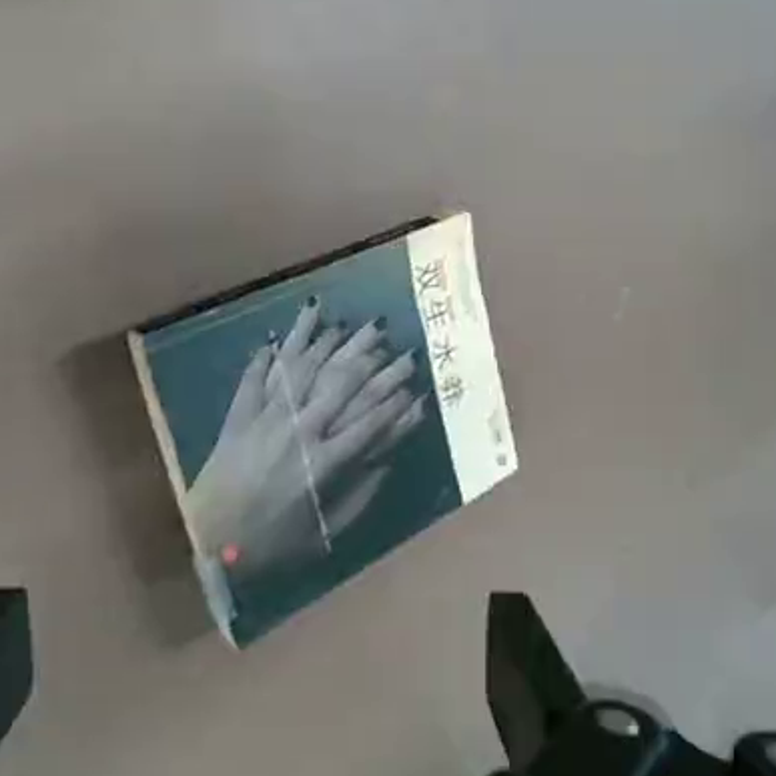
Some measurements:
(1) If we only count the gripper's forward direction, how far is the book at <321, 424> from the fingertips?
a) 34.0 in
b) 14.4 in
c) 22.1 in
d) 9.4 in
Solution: d)
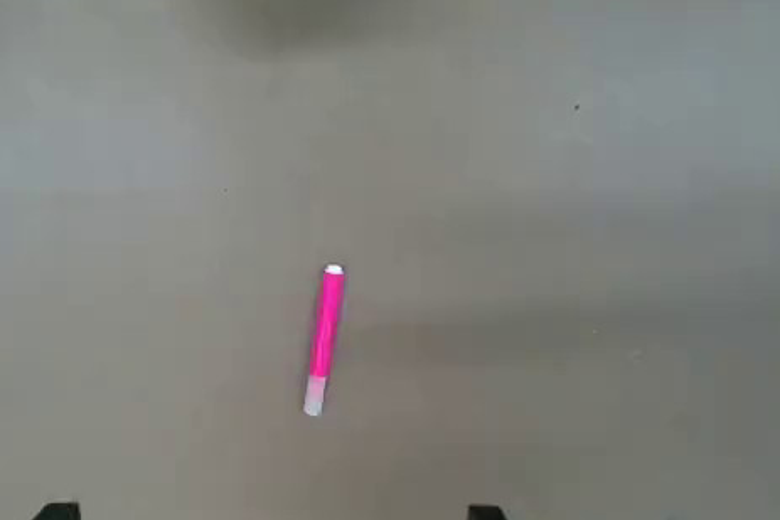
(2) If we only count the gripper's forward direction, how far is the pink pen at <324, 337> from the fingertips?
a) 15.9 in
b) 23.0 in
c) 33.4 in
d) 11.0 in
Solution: a)
